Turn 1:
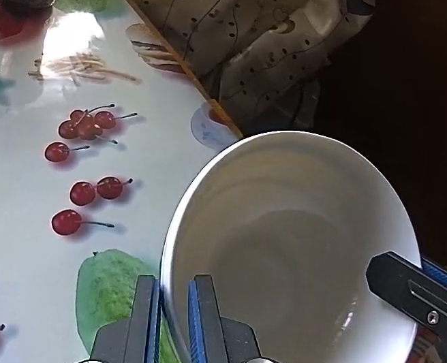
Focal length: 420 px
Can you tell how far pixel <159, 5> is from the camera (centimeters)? 53.6 cm
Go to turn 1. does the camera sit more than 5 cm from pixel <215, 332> yes
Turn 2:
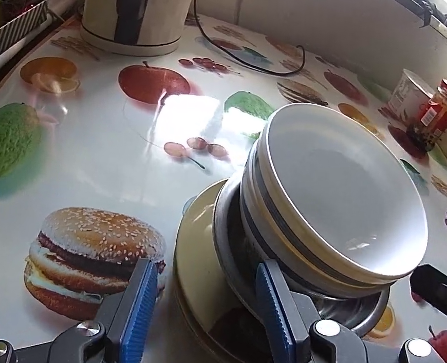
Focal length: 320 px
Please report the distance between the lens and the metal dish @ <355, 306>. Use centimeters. 16.5 cm
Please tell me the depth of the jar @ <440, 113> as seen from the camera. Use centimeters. 45.0 cm
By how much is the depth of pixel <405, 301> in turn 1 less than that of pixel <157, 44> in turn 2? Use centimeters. 21.7 cm
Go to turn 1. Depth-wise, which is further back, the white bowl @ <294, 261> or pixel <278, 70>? pixel <278, 70>
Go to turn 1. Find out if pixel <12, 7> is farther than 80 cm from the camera no
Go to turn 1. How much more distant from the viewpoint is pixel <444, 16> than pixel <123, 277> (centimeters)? 49.8 cm
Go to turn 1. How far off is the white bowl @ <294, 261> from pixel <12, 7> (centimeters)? 35.0 cm
